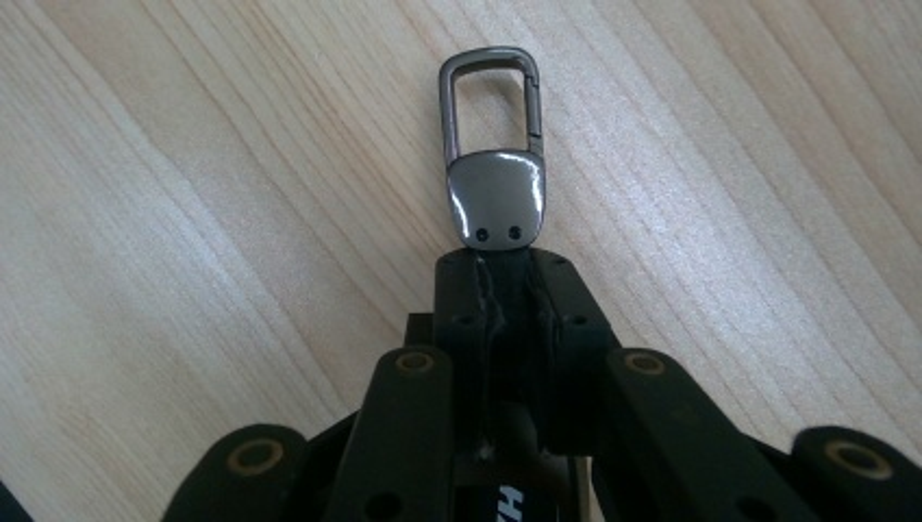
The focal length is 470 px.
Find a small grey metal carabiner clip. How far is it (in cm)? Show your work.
Location: (494, 177)
Opposite edges: (486, 48), (500, 248)
Apparent size = sqrt((500 - 486)^2 + (248 - 48)^2) = 200 px
Actual size: about 3.8 cm
Distance = focal length * actual size / apparent size = 470 * 3.8 / 200 = 8.9 cm
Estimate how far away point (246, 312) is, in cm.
11.7
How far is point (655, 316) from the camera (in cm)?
11.4
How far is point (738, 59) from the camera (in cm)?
10.8
